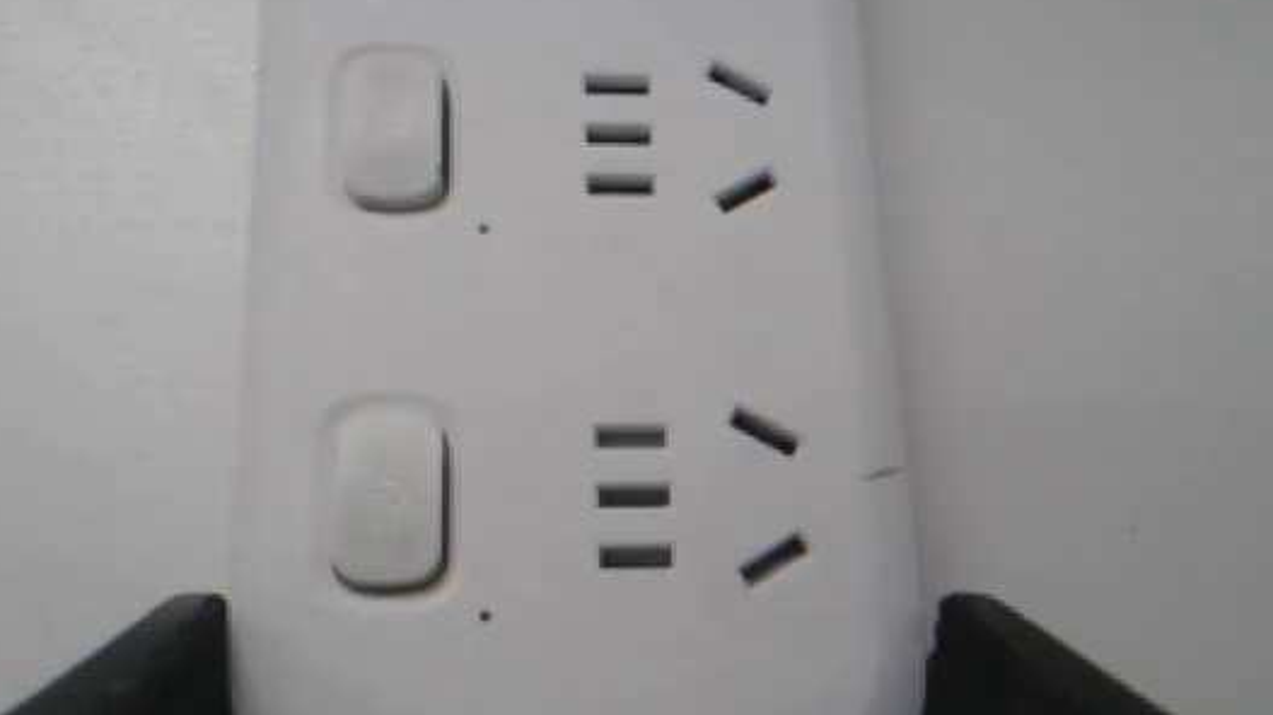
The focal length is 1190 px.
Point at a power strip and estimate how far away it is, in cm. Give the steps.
Location: (576, 576)
Edge pixels: (250, 361), (890, 361)
Span in pixels = 890 - 250 = 640 px
Real span: about 7.0 cm
Depth = focal length * real span / span in pixels = 1190 * 7.0 / 640 = 13.0 cm
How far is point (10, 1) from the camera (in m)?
0.169
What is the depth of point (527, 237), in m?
0.133
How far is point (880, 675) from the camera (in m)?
0.120
